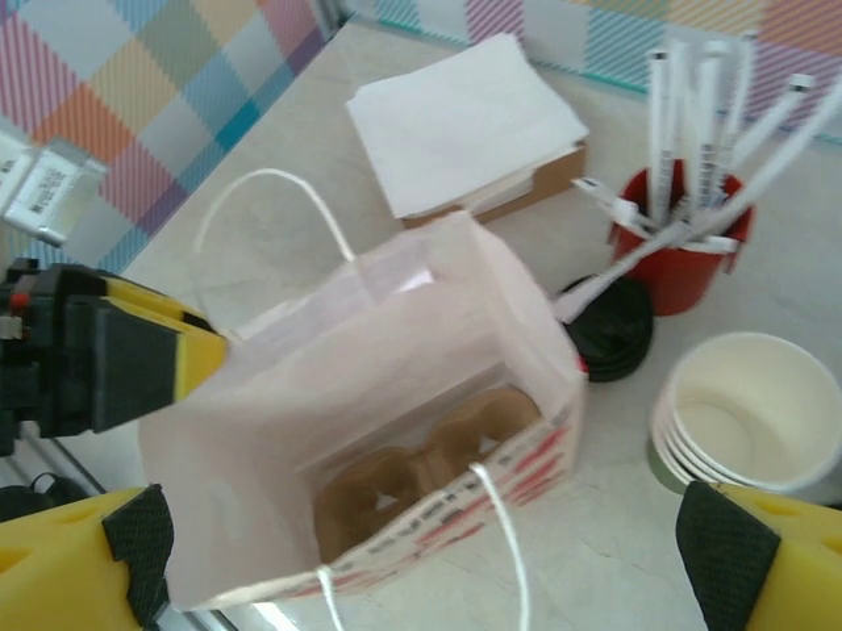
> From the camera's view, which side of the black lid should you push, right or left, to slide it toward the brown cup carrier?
Right
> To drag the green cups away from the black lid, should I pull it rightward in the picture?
Yes
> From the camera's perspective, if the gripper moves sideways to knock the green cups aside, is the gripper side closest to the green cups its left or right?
Right
